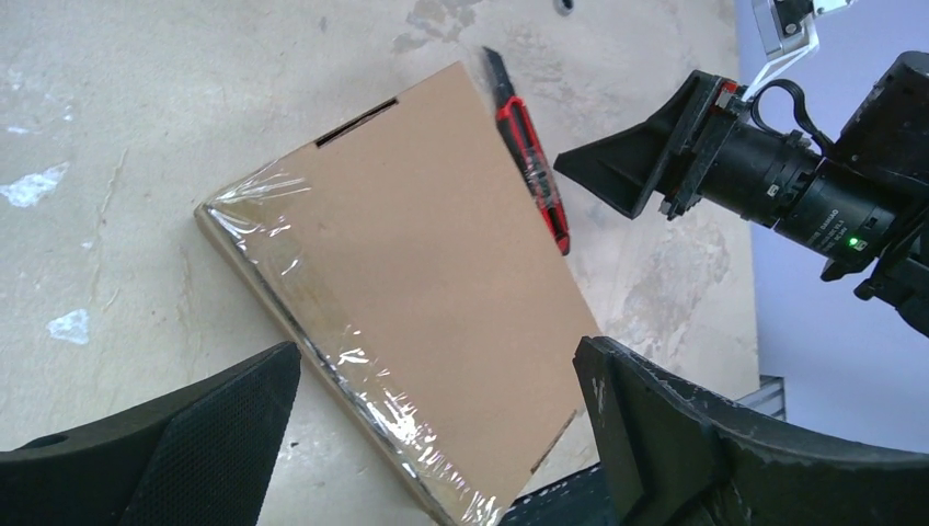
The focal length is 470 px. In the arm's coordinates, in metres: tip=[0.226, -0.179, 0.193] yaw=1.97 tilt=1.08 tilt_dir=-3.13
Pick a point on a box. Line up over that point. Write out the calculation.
Box: at (381, 236)
Where the gripper would land: (321, 334)
Gap right in the image ≈ 0.032 m
Gap up in the image ≈ 0.055 m
Image right, in the arm's axes = (cos(yaw), sin(yaw)) = (cos(1.97), sin(1.97)) = (-0.389, 0.921)
Image up, in the arm's axes = (-sin(yaw), cos(yaw)) = (-0.921, -0.389)
Move = gap right × image right + gap up × image up = 0.032 × (-0.389, 0.921) + 0.055 × (-0.921, -0.389) = (-0.063, 0.008) m
New position = tip + move = (0.226, -0.179) + (-0.063, 0.008) = (0.163, -0.171) m
Length of the move = √((-0.063)² + 0.008²) = 0.064 m
Already lined up (within 0.02 m)? 0.064 ≥ 0.02, so no
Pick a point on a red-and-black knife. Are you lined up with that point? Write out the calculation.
Red-and-black knife: at (514, 123)
Where the gripper would land: (321, 334)
Gap right in the image ≈ 0.168 m
Gap up in the image ≈ 0.171 m
Image right, in the arm's axes = (cos(yaw), sin(yaw)) = (cos(1.97), sin(1.97)) = (-0.389, 0.921)
Image up, in the arm's axes = (-sin(yaw), cos(yaw)) = (-0.921, -0.389)
Move = gap right × image right + gap up × image up = 0.168 × (-0.389, 0.921) + 0.171 × (-0.921, -0.389) = (-0.223, 0.088) m
New position = tip + move = (0.226, -0.179) + (-0.223, 0.088) = (0.003, -0.091) m
Length of the move = √((-0.223)² + 0.088²) = 0.240 m
Lined up (within 0.02 m)? 0.240 ≥ 0.02, so no
